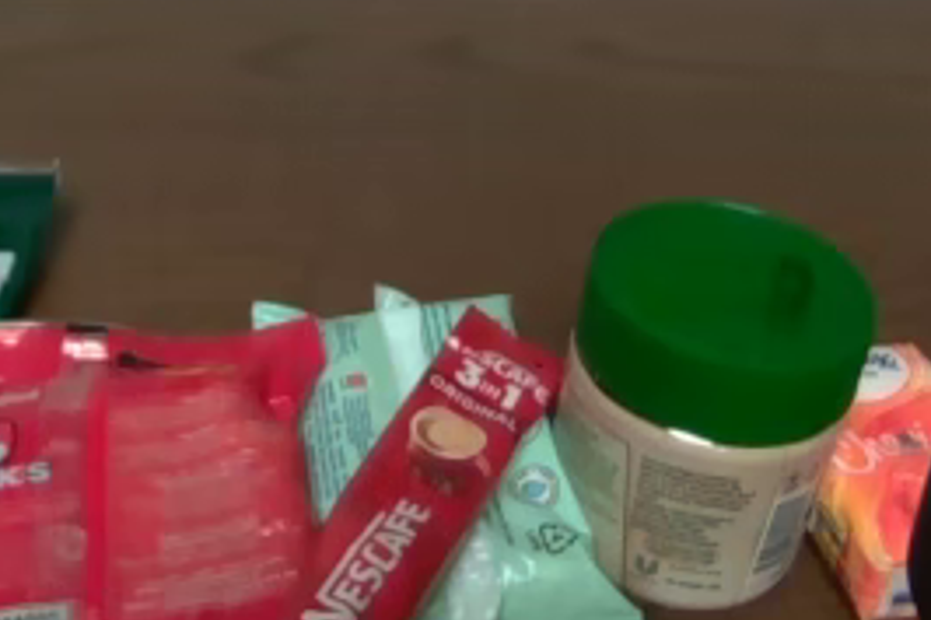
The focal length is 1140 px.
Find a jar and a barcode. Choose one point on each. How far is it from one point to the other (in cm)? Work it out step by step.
Jar: at (726, 327), depth ≈ 25.0 cm
Barcode: at (789, 520), depth ≈ 26.9 cm
Difference in the image plane ≈ 5.4 cm
Depth difference = 26.9 - 25.0 = 1.9 cm
Straight-line distance = √(difference in the image plane² + depth difference²) = √(5.4² + 1.9²) = 5.7 cm
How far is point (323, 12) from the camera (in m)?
0.585
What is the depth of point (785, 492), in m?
0.260
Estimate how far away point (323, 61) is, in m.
0.538
